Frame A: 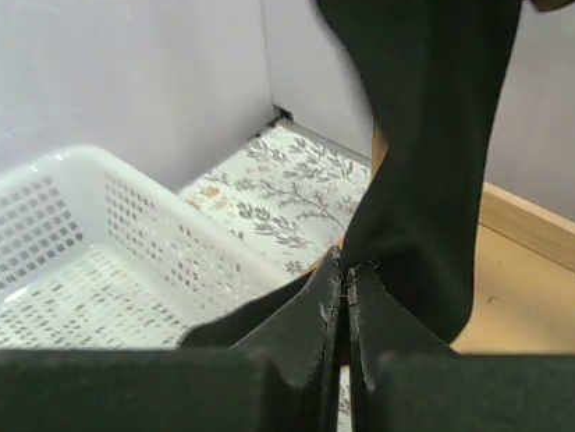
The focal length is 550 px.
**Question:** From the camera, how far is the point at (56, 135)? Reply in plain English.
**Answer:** The camera sees the point at (56, 135) at a depth of 22.7 in.

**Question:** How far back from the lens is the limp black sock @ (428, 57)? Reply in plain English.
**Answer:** The estimated depth of the limp black sock @ (428, 57) from the camera is 5.8 in.

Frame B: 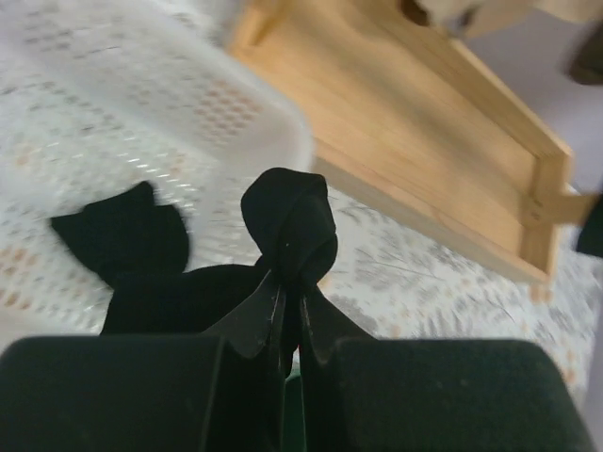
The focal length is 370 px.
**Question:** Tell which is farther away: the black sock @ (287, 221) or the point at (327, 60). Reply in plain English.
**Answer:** When the black sock @ (287, 221) and the point at (327, 60) are compared by camera distance, the farther is the point at (327, 60).

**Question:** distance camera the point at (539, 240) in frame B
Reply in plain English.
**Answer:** The depth of the point at (539, 240) in frame B is 23.1 in.

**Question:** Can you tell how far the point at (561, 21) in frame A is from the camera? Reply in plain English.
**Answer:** Along the camera's viewing axis, the point at (561, 21) in frame A is 17.8 in out.

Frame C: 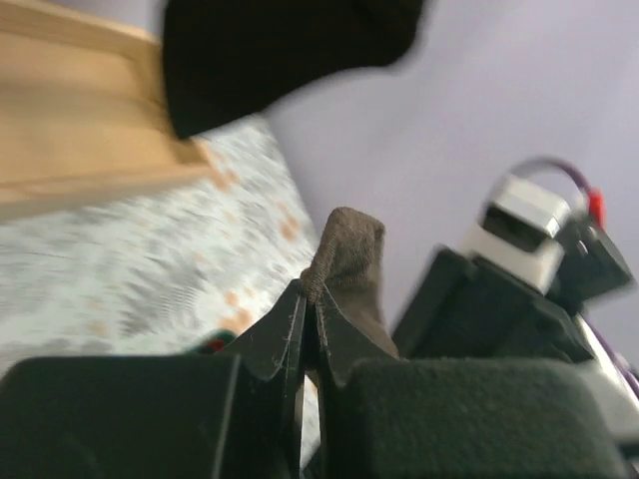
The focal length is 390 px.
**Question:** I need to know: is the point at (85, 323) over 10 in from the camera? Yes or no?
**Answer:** Yes

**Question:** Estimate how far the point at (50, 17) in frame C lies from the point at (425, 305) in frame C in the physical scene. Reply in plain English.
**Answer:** Going straight from the point at (425, 305) in frame C to the point at (50, 17) in frame C covers 21.2 in.

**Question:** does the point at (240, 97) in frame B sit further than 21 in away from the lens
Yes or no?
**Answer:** No

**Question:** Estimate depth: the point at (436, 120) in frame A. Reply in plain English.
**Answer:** The estimated depth of the point at (436, 120) in frame A from the camera is 5.9 in.

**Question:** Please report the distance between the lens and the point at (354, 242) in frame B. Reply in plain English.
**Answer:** The distance between the lens and the point at (354, 242) in frame B is 17.4 in.

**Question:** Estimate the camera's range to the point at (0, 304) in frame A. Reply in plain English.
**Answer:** The distance between the camera and the point at (0, 304) in frame A comes out to 21.8 in.

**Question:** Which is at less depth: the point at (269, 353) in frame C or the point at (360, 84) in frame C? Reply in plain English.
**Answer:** Of the point at (269, 353) in frame C and the point at (360, 84) in frame C, nearest the camera position is the point at (269, 353) in frame C.

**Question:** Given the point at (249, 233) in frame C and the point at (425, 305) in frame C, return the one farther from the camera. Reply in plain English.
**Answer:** Depth comparison of the point at (249, 233) in frame C and the point at (425, 305) in frame C: the farther is the point at (249, 233) in frame C.

